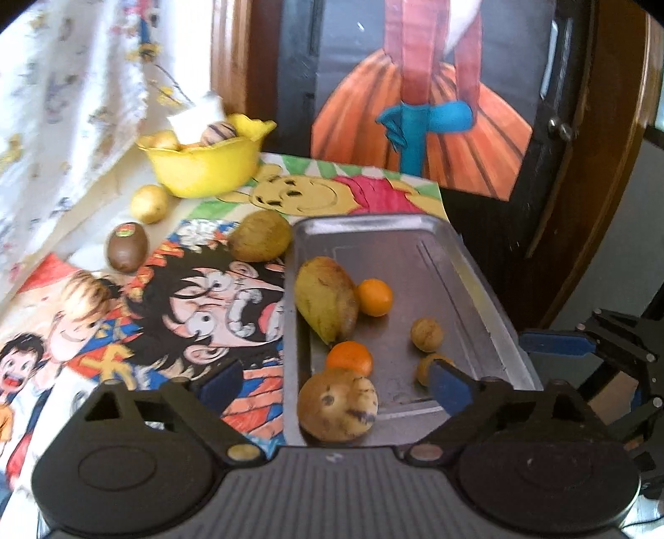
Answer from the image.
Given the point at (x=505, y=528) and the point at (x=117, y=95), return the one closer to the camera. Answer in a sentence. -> Depth-wise, of the point at (x=505, y=528) and the point at (x=117, y=95), the nearer is the point at (x=505, y=528).
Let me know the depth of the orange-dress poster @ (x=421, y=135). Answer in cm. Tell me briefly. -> The camera depth at the orange-dress poster @ (x=421, y=135) is 73.3 cm.
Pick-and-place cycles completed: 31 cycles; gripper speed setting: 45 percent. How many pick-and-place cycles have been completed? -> A total of 31 cycles have been completed.
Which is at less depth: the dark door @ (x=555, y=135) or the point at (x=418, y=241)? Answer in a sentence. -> Of the two, the dark door @ (x=555, y=135) and the point at (x=418, y=241), the one nearest the camera is the point at (x=418, y=241).
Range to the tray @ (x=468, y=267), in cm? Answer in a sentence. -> The z-distance from the camera to the tray @ (x=468, y=267) is 31.5 cm.
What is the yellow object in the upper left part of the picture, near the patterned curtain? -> It is a yellow bowl with several items inside it.
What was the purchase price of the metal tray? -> The price of the tray cannot be determined from the photograph.
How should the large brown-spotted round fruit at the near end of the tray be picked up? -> It should be grasped gently around its sides with light, even pressure, so that it is neither bruised nor allowed to roll.
